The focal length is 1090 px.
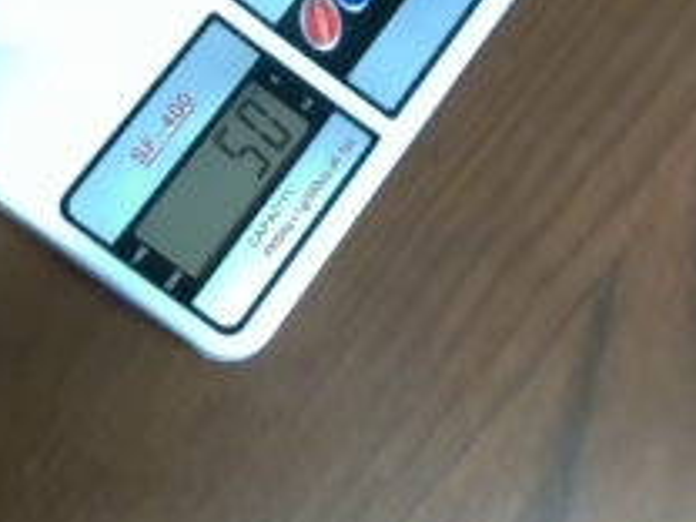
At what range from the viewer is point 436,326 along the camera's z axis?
0.30m

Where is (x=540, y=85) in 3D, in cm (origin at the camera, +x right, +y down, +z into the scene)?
(5.6, -5.1, 31.7)

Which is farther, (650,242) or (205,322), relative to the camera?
(650,242)

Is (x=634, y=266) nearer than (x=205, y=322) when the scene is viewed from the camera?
No

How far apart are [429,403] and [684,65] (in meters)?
0.13

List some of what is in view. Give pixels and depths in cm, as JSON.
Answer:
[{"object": "lit display", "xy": [245, 168], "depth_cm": 28.1}, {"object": "scale", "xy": [266, 58], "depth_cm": 28.8}]

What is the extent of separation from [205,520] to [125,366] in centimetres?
4.5

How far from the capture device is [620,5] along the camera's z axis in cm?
32.7

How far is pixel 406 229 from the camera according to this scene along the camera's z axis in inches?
11.87

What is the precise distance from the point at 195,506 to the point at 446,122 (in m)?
0.13

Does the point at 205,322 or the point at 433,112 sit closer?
the point at 205,322

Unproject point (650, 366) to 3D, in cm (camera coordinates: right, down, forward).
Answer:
(8.4, 2.9, 30.0)

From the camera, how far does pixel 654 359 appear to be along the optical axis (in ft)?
0.99

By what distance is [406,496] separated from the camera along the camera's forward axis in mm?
283

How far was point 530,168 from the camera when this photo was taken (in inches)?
12.23

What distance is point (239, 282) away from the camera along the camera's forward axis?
275 millimetres

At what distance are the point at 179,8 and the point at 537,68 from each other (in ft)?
0.34

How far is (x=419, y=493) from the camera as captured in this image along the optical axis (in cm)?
28.4
